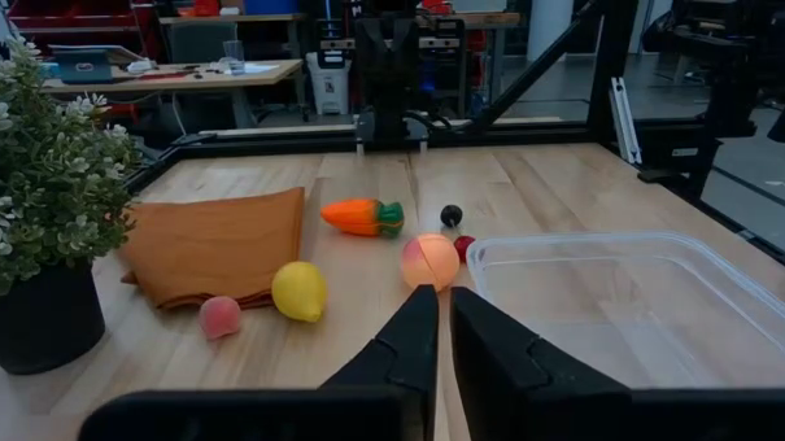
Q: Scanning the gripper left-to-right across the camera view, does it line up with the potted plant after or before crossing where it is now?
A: before
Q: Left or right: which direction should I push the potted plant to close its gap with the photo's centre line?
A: right
